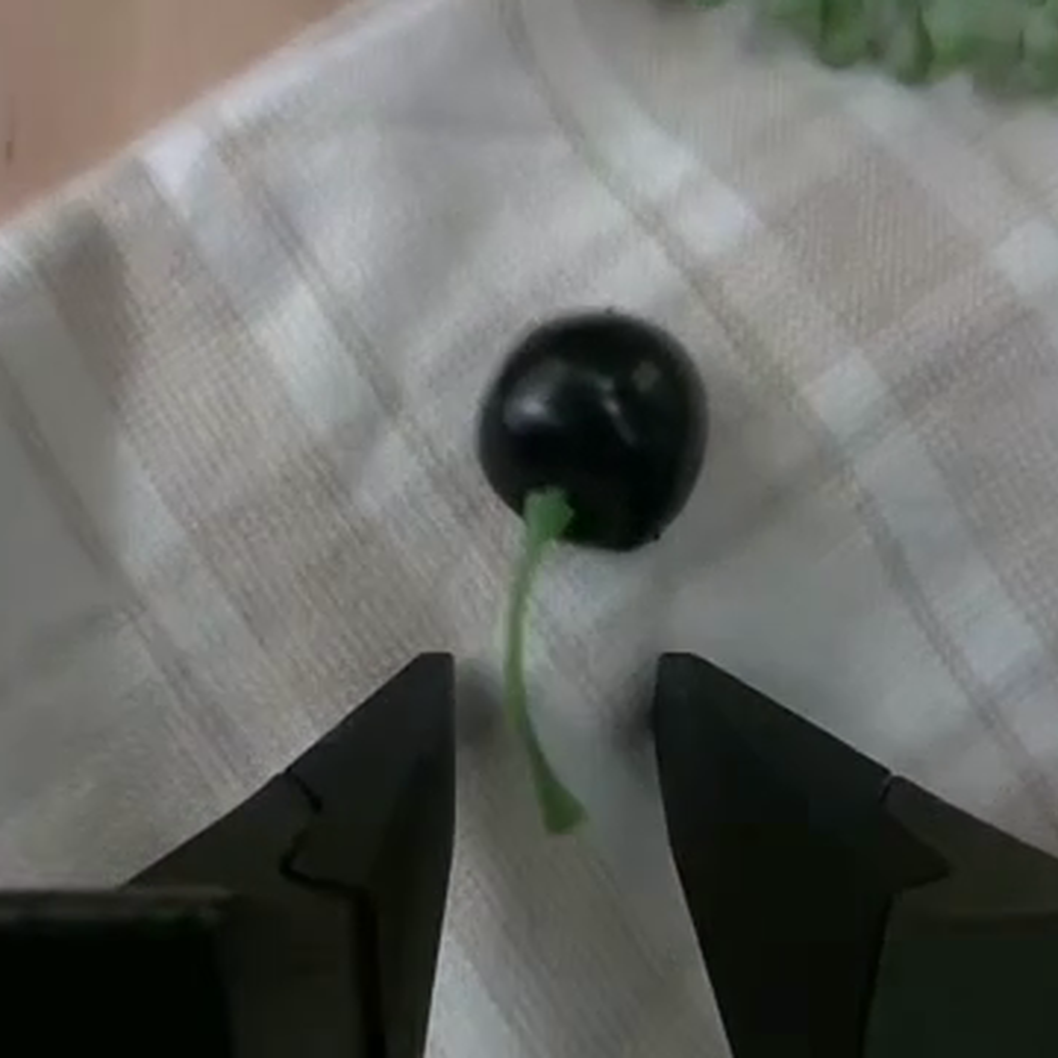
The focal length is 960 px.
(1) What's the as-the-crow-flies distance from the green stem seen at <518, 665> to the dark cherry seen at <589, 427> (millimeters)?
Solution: Best guess: 28 millimeters.
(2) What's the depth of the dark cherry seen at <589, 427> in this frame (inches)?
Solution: About 3.7 inches from the camera.
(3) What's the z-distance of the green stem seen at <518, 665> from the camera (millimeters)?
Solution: I'd estimate 106 millimeters.
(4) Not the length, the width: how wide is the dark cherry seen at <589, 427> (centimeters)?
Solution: 2.3 centimeters wide.
